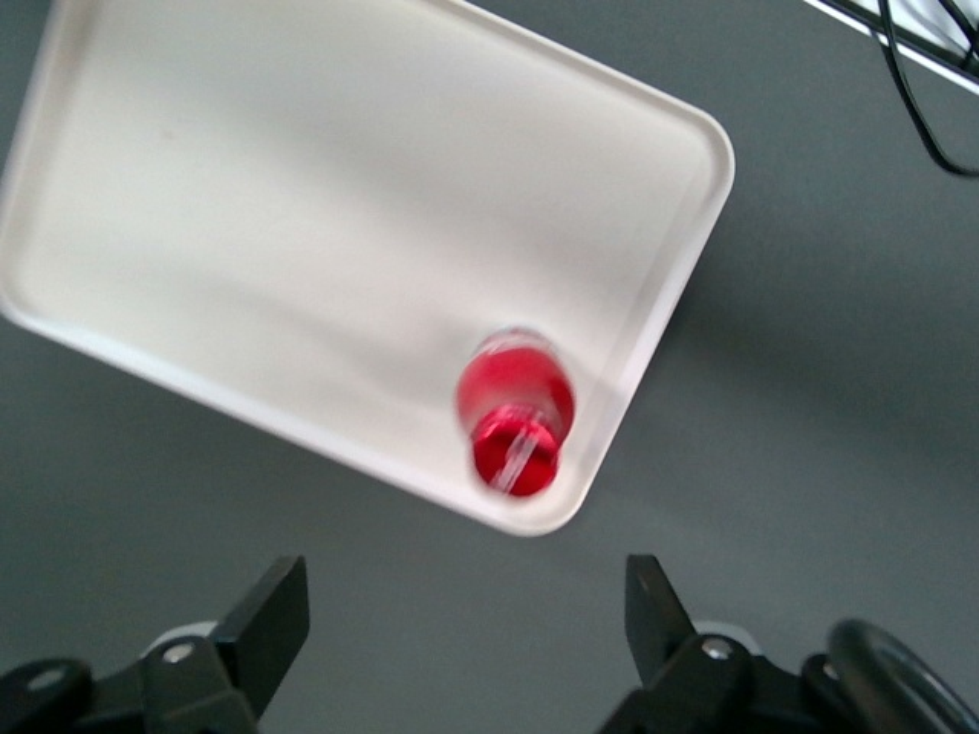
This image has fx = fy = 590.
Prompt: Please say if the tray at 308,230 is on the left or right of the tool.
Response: Left.

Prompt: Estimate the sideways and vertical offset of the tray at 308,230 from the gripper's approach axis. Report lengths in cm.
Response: 10.0 centimetres to the left / 10.8 centimetres up.

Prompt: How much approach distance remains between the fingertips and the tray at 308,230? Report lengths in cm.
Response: Around 20.0 centimetres.

